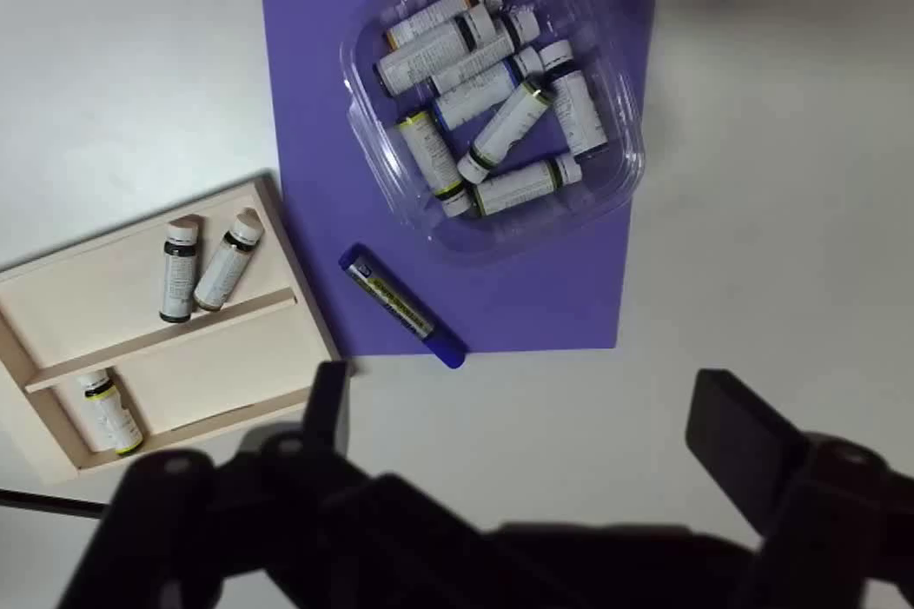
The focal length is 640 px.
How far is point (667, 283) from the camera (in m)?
0.50
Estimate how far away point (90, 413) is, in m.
0.55
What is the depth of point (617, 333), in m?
0.52
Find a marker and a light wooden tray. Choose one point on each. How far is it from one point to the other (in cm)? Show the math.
Marker: pixel (360, 263), depth: about 47.7 cm
Light wooden tray: pixel (55, 320), depth: about 51.7 cm
Offset across the image: about 25.3 cm
Depth offset = 51.7 - 47.7 = 4.0 cm
Total distance = sqrt(offset across the image^2 + depth offset^2) = sqrt(25.3^2 + 4.0^2) = 25.6 cm
